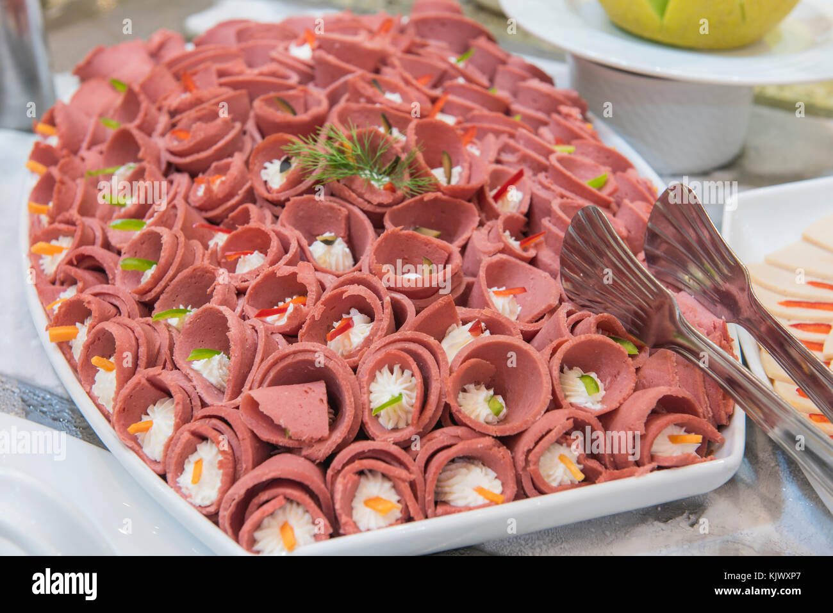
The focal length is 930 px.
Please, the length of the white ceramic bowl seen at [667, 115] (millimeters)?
146 millimeters.
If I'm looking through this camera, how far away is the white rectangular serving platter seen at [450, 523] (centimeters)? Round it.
45 centimeters.
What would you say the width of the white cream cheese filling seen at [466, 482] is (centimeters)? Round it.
3 centimeters.
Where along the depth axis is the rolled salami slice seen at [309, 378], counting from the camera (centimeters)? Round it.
50 centimeters.
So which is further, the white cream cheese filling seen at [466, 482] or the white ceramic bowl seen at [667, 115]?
The white ceramic bowl.
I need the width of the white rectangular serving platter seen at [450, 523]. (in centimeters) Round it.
32 centimeters.
